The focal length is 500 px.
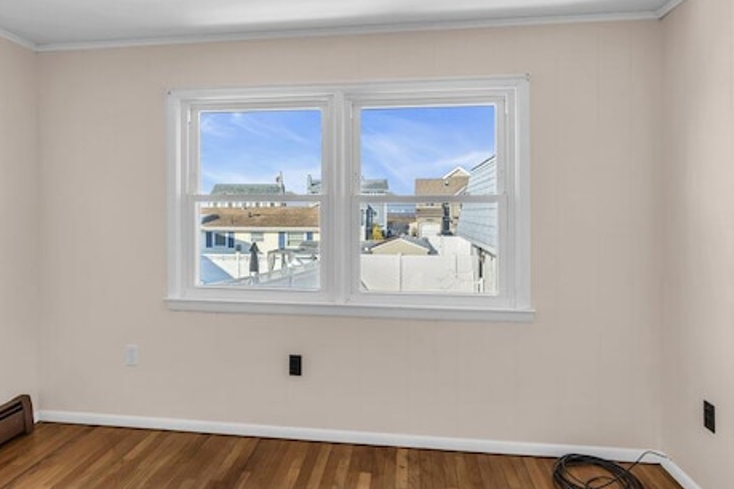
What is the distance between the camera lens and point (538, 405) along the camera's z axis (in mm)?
2865

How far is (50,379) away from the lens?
124 inches

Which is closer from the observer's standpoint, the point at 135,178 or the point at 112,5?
the point at 112,5

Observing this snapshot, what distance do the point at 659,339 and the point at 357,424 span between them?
1.70 metres

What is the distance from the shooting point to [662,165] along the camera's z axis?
2723 mm

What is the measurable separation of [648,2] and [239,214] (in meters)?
2.52

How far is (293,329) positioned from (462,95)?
5.55 feet

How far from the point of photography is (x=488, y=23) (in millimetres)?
2755

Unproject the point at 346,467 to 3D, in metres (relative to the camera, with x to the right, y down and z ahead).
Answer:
(-0.12, 1.16, 2.70)

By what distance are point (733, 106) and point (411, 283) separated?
1720mm

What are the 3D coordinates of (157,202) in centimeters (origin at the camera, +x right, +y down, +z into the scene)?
(-129, -26, 301)

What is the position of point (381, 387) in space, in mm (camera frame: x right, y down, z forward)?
(75, 814, 2941)

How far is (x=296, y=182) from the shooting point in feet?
10.00

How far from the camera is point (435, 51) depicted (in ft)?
9.20

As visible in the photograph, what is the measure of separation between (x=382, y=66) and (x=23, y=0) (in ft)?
6.21

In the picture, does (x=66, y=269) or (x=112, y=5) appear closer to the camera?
(x=112, y=5)

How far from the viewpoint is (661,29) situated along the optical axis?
2.68 m

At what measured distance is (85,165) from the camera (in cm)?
303

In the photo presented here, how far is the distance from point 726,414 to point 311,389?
1.99m

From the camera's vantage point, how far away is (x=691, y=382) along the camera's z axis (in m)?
2.54
